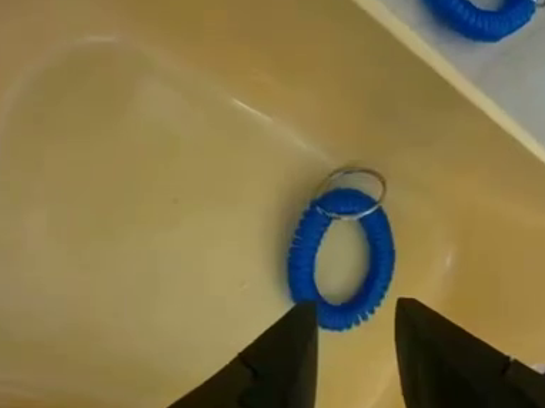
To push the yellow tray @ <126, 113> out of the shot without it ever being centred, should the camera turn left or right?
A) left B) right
B
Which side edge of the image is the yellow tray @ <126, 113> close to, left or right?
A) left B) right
A
